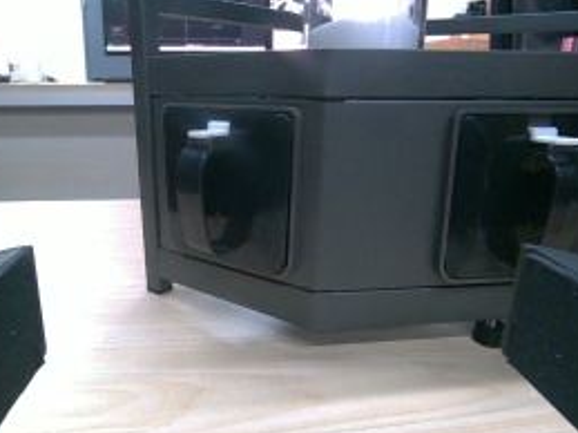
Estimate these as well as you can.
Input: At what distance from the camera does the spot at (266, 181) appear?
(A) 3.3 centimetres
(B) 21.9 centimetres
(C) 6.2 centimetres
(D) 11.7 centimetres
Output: B
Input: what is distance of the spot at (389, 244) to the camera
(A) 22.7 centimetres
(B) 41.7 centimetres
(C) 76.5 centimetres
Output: A
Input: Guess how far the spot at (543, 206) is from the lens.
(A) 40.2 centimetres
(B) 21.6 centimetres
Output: B
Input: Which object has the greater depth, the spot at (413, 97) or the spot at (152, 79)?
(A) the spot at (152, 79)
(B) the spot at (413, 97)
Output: A
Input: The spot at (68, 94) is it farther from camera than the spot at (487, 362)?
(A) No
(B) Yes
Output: B
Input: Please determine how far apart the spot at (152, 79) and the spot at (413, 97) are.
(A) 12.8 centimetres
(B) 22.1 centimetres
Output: A
